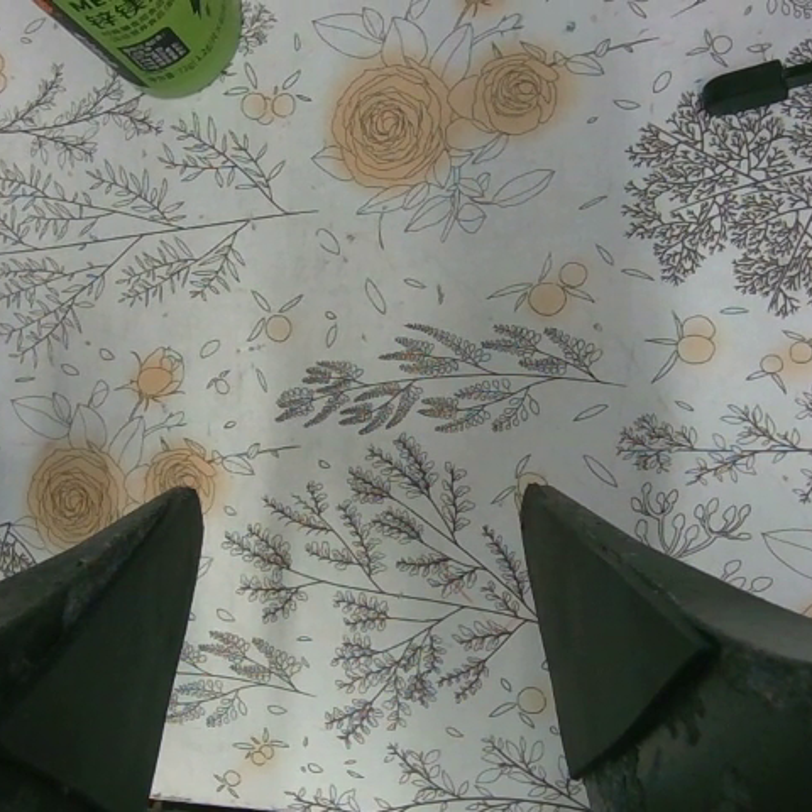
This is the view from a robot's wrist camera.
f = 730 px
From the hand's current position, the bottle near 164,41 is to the left.
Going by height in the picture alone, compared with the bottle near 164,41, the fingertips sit lower.
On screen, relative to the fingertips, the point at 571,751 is lower.
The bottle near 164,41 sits 22 cm from the camera.
